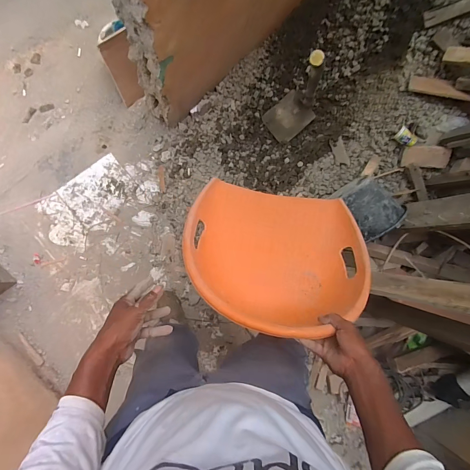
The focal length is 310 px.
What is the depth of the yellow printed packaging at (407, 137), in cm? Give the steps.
Edges: (398, 131), (414, 145)
Real size: about 8.8 cm
Size in the image = sqrt((414 - 398)^2 + (145 - 131)^2) = 21 px
Distance = focal length * real size / size in the image = 310 * 8.8 / 21 = 129.9 cm
